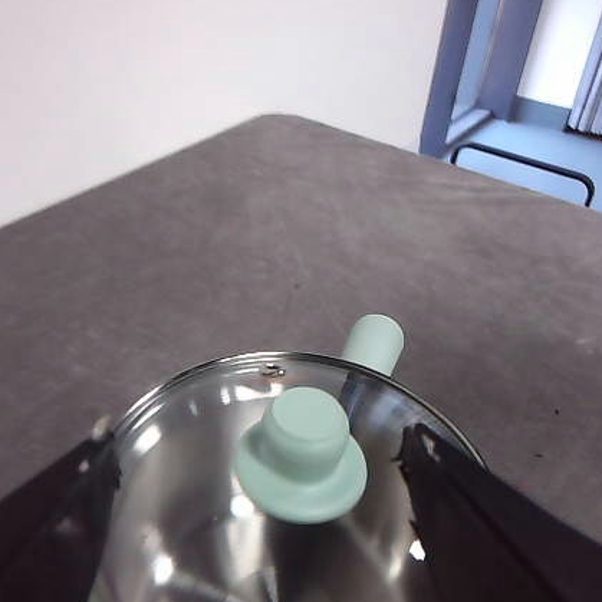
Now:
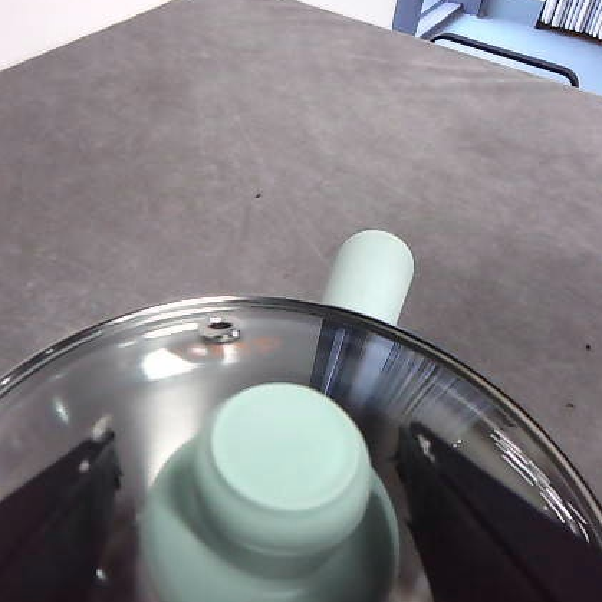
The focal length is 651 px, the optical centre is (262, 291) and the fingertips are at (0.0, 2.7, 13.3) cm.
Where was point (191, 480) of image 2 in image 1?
[261, 433]
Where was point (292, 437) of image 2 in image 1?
[312, 411]
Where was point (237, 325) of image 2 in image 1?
[283, 368]
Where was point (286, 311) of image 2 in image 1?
[314, 365]
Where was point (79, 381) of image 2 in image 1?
[200, 392]
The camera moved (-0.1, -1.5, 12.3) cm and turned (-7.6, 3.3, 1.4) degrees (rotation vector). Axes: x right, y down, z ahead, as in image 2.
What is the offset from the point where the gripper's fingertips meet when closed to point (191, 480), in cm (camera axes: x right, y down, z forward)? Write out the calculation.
Same point in image 1: (261, 433)
Lens distortion: small
With the camera's turn undone = (261, 433) rotated by (7.6, -3.3, -1.4) degrees = (226, 345)
Disparity in y = 345 - 480 = -135 px
Pixels from centre = 345 - 291 = 54 px
Depth = (focal length × move down - pixels from centre × move ahead) / disparity = (651 × (-1.5) - 54 × 12.3) / (-135) = (-976.5 - 664.2) / (-135) = -1640.7 / (-135) = 12.2 cm
Right of the camera = (x - centre x) × depth / focal length = (191 - 262) × 12.2 / 651 = -1.3 cm
Down from the camera = (y - centre y) × depth / focal length = (480 - 291) × 12.2 / 651 = 3.5 cm
Offset = (right, down, depth) - fingertips = (-1.3, 3.5, 12.2) - (0.0, 2.7, 13.3) = (-1.3, 0.8, -1.1) cm
If I closed now, would that point be between the fingertips? yes
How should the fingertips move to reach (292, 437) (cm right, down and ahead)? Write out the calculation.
Same point in image 1: (312, 411)
Lens distortion: small
With the camera's turn undone = (312, 411) rotated by (7.6, -3.3, -1.4) degrees = (276, 322)
Disparity in y = 322 - 437 = -115 px
Pixels from centre = 322 - 291 = 31 px
Depth = (focal length × move down - pixels from centre × move ahead) / disparity = (651 × (-1.5) - 31 × 12.3) / (-115) = (-976.5 - 381.3) / (-115) = -1357.8 / (-115) = 11.8 cm
Right of the camera = (x - centre x) × depth / focal length = (292 - 262) × 11.8 / 651 = 0.5 cm
Down from the camera = (y - centre y) × depth / focal length = (437 - 291) × 11.8 / 651 = 2.6 cm
Offset = (right, down, depth) - fingertips = (0.5, 2.6, 11.8) - (0.0, 2.7, 13.3) = (0.5, -0.1, -1.5) cm
If I closed now, would that point be between the fingertips? yes
